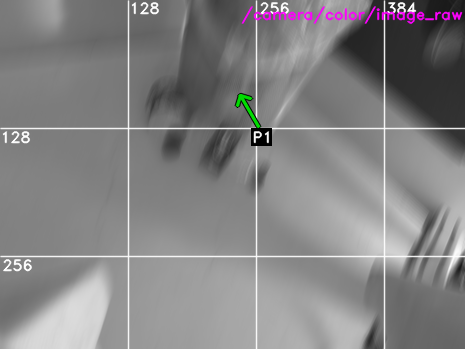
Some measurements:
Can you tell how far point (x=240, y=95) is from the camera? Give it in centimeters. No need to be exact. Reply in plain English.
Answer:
Roughly 45 cm from the viewpoint.
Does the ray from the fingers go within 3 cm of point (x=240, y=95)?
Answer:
yes
